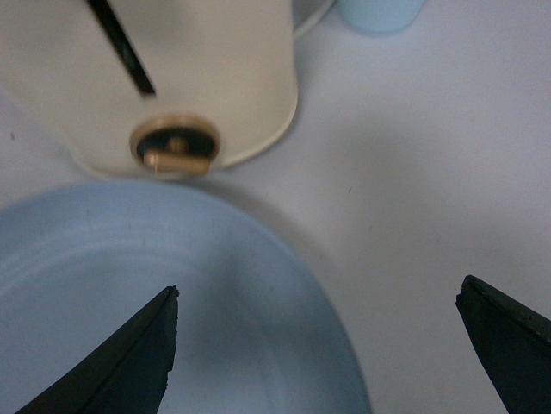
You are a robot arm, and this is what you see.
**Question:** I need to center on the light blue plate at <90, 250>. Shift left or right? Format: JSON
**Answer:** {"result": "left"}

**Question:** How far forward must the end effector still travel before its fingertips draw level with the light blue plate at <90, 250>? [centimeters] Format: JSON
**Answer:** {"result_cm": 6.5}

